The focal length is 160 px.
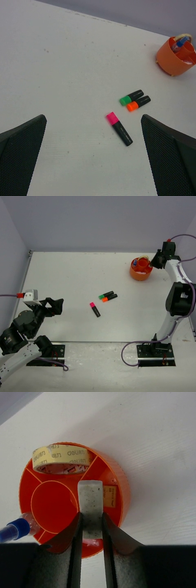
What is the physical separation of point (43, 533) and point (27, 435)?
0.208 meters

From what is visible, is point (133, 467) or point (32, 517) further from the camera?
point (133, 467)

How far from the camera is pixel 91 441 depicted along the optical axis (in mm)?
277

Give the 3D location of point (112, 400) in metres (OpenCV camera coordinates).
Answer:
(0.024, -0.143, 0.258)

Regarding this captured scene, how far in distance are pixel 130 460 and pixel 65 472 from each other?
0.105 m

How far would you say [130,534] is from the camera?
0.275m

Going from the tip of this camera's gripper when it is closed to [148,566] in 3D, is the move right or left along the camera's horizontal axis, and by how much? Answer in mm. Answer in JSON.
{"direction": "right", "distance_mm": 17}

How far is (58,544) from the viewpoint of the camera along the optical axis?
3.06 inches

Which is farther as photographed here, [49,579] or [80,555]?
[80,555]

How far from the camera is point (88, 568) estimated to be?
1.017ft

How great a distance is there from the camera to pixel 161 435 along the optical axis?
0.241m

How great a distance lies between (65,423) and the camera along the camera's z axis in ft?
0.946

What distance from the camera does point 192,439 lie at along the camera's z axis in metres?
0.229

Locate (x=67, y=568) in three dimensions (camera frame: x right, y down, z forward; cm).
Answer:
(-1.3, 3.3, 6.7)

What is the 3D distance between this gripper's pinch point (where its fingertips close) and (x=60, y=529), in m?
0.064

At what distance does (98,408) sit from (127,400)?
0.048 metres

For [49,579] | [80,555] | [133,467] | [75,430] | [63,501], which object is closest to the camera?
[49,579]

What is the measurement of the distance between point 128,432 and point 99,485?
0.510ft

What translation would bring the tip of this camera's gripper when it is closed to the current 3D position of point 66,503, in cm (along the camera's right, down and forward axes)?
(-4.3, 0.0, 9.0)

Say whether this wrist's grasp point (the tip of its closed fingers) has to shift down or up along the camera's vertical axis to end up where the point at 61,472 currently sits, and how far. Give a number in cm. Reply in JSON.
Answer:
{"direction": "up", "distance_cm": 4.7}

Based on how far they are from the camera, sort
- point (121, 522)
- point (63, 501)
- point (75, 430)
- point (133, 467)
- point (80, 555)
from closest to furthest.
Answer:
point (80, 555) < point (121, 522) < point (63, 501) < point (133, 467) < point (75, 430)

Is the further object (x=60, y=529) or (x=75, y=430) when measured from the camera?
(x=75, y=430)

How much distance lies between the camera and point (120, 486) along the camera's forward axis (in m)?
0.175

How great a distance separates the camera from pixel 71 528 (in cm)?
10.3

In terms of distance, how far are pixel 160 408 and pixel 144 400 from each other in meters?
0.027

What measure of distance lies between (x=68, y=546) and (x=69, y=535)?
1.7 centimetres

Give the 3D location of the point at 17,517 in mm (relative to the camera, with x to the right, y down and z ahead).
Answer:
(-180, 61, 353)
